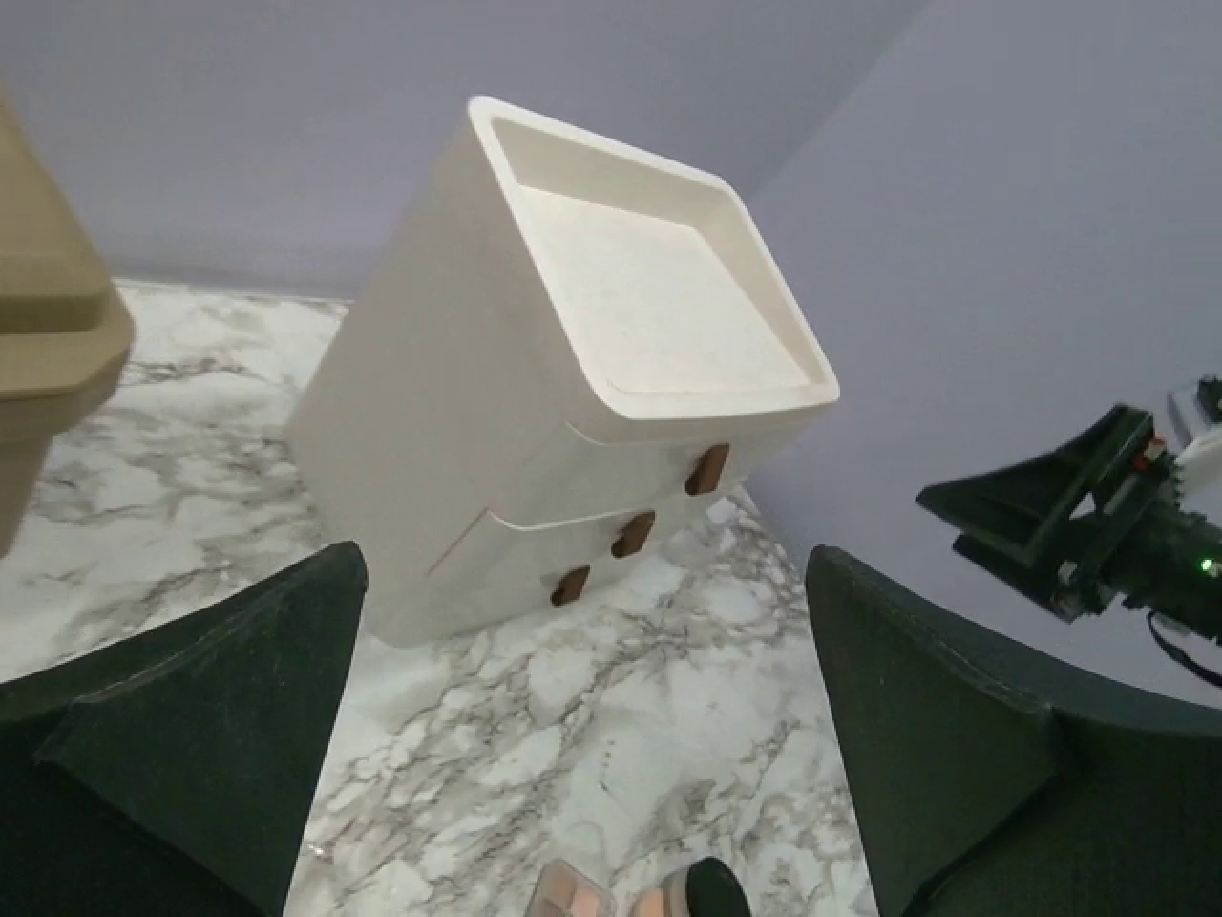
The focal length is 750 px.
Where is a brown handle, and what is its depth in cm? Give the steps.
Position in the image: (701, 482)
Endpoints: (694, 495), (727, 443)
Size in the image = √((727 - 694)² + (495 - 443)²) = 62 px
Physical size ≈ 3.8 cm
Depth = focal length · physical size / size in the image = 750 · 3.8 / 62 = 46.0 cm
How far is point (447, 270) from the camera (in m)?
0.402
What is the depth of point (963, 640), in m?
0.094
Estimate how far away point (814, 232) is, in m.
0.842
